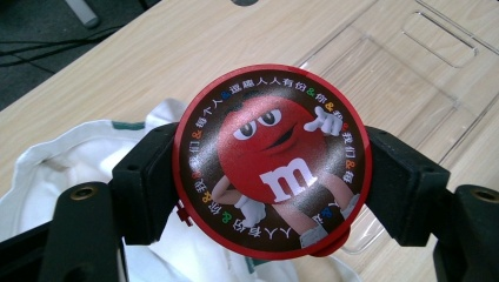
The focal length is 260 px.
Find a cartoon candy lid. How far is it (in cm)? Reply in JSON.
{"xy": [272, 149], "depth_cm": 8.2}
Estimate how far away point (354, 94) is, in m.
0.333
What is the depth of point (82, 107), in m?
0.340
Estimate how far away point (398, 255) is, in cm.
26.9
